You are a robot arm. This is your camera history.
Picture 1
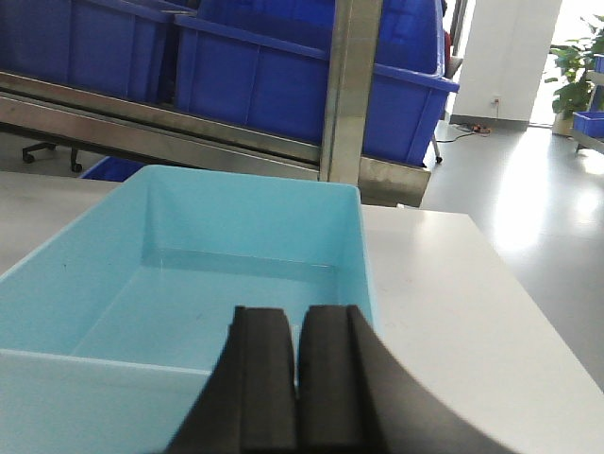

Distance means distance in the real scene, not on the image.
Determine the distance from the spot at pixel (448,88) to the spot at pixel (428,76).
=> 40 millimeters
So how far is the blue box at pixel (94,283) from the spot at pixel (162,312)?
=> 68 millimeters
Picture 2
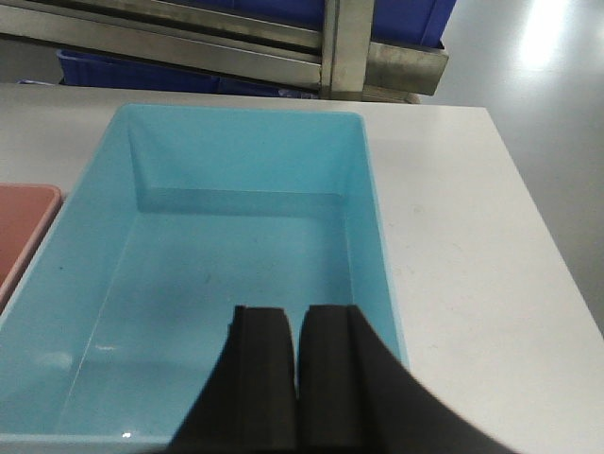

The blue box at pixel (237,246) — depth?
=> 457 millimeters
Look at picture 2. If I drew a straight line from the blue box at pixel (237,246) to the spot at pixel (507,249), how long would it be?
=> 272 millimeters
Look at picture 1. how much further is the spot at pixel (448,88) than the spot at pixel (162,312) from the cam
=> 323 millimeters
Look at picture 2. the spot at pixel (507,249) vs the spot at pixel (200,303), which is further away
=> The spot at pixel (507,249)
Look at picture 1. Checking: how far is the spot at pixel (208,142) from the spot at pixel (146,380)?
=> 579 millimeters
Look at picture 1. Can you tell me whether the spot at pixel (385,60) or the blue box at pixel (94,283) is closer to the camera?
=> The blue box at pixel (94,283)
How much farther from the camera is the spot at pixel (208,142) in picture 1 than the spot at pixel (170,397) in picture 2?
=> 422 millimeters
